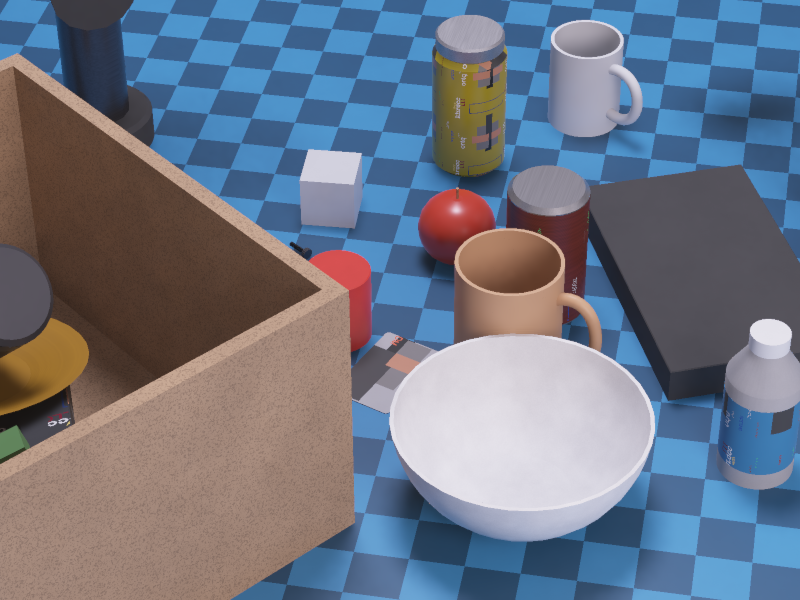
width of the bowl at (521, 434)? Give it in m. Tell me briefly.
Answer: I'd put it at 0.19 m.
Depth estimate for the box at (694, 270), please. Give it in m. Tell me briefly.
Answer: 1.87 m, roughly.
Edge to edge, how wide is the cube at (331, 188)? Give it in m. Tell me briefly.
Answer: About 0.05 m, judging by the image.
